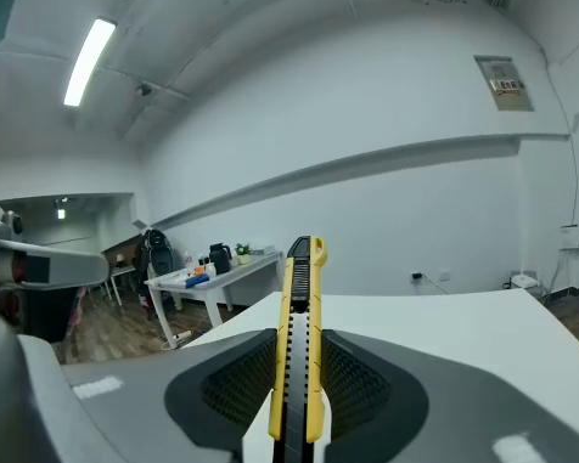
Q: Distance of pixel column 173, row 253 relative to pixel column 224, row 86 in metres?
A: I get 2.72 metres.
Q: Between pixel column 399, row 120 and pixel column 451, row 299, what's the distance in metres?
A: The distance is about 1.39 metres.
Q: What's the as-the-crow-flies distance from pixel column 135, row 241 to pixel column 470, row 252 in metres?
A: 4.83 metres
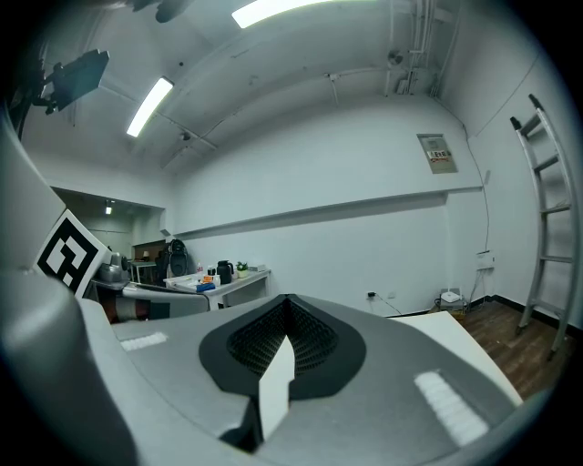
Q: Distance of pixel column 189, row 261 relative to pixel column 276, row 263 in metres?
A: I get 2.30 metres.
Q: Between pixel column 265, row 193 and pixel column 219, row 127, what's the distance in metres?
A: The distance is about 1.65 metres.
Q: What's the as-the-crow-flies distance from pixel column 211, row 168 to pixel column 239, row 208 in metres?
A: 1.24 metres
